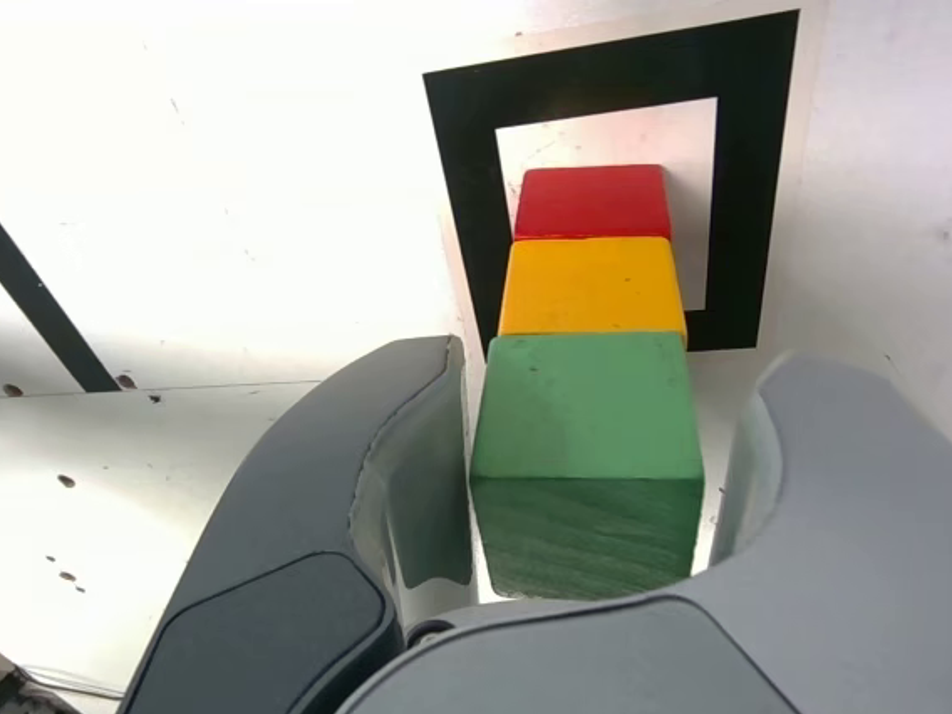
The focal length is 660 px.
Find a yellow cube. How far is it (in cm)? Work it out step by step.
Location: (597, 284)
Endpoints: (506, 283), (677, 290)
Size in the image = √((677 - 506)² + (290 - 283)²) = 171 px
Real size ≈ 3.7 cm
Depth = focal length · real size / size in the image = 660 · 3.7 / 171 = 14.3 cm
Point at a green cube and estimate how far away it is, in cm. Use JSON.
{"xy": [585, 460], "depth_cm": 10.6}
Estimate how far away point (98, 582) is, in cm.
43.4
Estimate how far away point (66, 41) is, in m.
0.191
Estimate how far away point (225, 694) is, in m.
0.062
